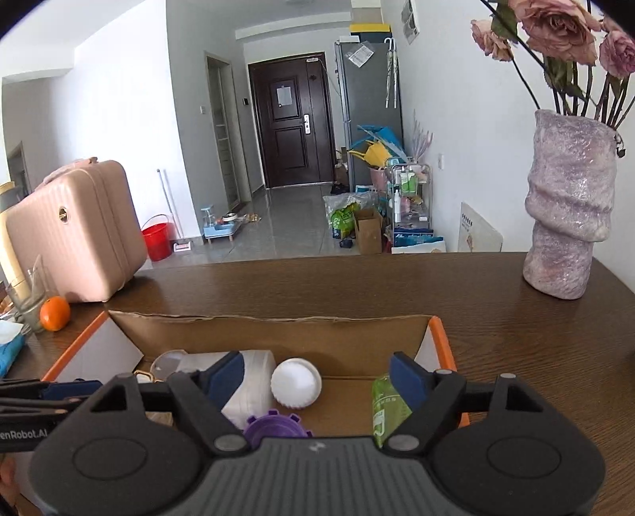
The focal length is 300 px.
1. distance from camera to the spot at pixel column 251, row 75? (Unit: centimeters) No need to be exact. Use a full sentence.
The estimated depth of the spot at pixel column 251, row 75 from the camera is 366 centimeters.
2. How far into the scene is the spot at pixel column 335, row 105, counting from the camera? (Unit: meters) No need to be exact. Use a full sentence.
Seen from the camera, the spot at pixel column 335, row 105 lies at a depth of 3.86 meters.
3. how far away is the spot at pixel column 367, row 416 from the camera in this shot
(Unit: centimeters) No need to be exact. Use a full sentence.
The estimated depth of the spot at pixel column 367, row 416 from the camera is 22 centimeters.
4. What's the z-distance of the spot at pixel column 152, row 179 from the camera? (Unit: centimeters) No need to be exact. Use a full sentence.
The camera sees the spot at pixel column 152, row 179 at a depth of 240 centimeters.
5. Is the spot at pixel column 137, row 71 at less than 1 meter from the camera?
No.
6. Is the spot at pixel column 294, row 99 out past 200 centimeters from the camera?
Yes.
